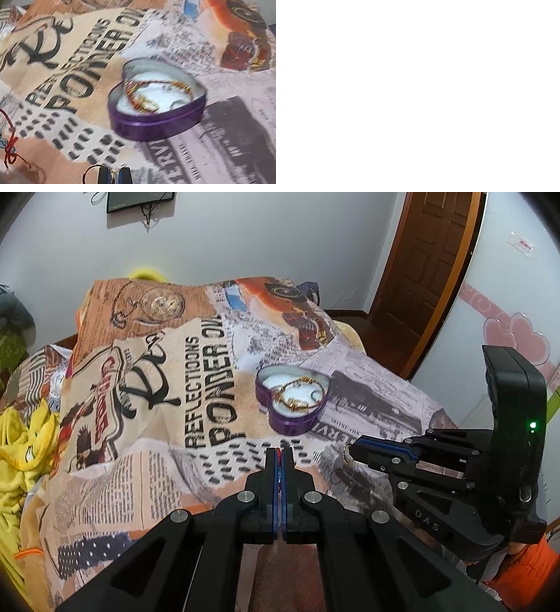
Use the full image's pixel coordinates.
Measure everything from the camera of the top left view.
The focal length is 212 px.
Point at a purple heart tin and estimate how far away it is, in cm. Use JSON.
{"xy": [158, 122], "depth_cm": 18.4}
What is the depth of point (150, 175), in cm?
17.0
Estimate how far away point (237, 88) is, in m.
0.236
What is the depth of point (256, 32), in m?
0.437
